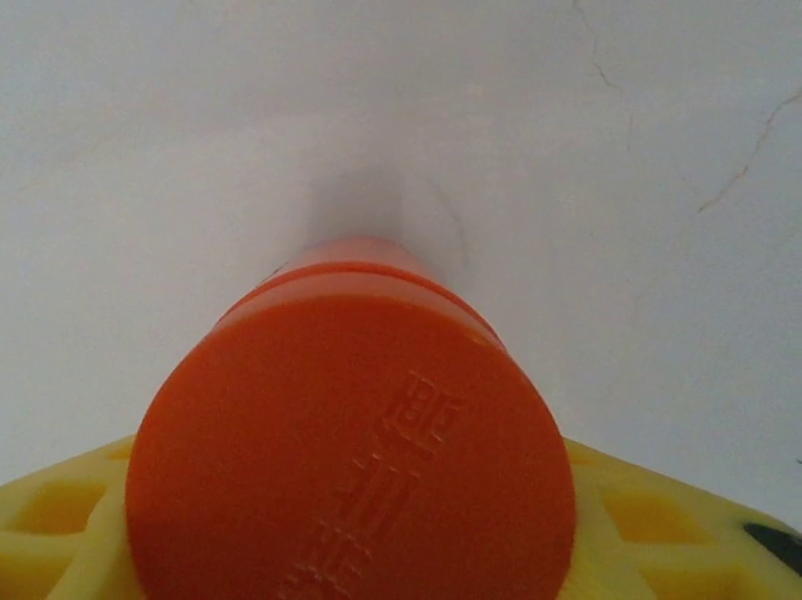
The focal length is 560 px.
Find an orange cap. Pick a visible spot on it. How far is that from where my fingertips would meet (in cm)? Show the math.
Where the fingertips would meet: pixel (352, 458), depth ≈ 9.4 cm
Orange cap: pixel (352, 443), depth ≈ 5.9 cm
Ahead = object depth - fingertip depth = 5.9 - 9.4 = -3.5 cm
Right of the fingertips ≈ -0.1 cm
Down from the fingertips ≈ -1.4 cm
Total distance = sqrt(ahead^2 + right^2 + down^2) = sqrt((-3.5)^2 + (-0.1)^2 + (-1.4)^2) = 3.8 cm
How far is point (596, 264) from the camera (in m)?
0.175
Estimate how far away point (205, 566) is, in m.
0.061
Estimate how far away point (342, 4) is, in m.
0.168
